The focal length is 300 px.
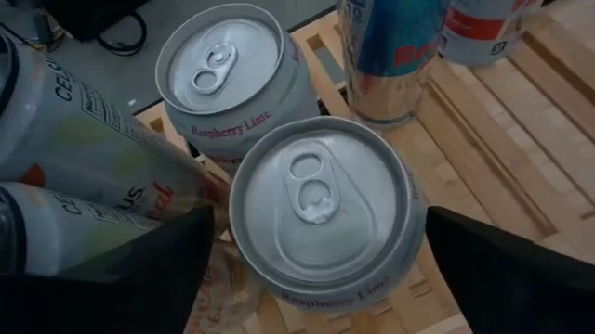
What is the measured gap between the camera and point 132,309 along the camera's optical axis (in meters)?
0.061

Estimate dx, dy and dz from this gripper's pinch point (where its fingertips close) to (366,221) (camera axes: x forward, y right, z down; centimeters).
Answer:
(-2.0, 1.0, -0.4)

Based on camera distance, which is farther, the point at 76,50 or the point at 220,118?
the point at 76,50

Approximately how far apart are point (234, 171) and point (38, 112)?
76mm

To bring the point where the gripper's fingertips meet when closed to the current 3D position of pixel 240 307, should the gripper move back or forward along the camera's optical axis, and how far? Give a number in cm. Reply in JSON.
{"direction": "forward", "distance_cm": 6.8}

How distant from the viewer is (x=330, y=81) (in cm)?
24.6

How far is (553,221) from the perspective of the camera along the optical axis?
0.178 m

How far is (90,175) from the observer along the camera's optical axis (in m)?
0.109

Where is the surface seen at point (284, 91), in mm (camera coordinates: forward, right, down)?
(115, -6, -30)

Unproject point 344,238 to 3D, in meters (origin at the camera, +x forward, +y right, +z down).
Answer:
(0.089, 0.013, 0.020)

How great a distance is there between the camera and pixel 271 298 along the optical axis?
19.8 centimetres

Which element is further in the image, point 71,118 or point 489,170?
point 489,170

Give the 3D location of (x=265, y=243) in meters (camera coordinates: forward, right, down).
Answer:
(0.095, -0.011, 0.023)

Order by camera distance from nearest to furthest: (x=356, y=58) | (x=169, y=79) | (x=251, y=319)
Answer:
(x=169, y=79), (x=356, y=58), (x=251, y=319)

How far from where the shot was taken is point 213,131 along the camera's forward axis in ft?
0.379

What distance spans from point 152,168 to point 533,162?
8.87 inches

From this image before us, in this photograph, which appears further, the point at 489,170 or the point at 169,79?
the point at 489,170

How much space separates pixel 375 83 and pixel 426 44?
0.033m

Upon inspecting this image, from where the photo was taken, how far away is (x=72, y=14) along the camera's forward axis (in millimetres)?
1739

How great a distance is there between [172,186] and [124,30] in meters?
2.139

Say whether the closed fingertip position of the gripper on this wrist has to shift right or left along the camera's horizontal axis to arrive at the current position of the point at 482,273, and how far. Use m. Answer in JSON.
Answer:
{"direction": "right", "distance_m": 0.039}

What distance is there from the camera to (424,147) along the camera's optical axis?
0.686ft

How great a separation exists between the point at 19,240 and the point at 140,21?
6.974ft

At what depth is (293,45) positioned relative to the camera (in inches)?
4.79

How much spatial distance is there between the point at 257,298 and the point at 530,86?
0.779 ft

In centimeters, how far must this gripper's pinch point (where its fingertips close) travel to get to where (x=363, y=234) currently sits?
2.3

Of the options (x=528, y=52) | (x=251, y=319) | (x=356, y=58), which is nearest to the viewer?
(x=356, y=58)
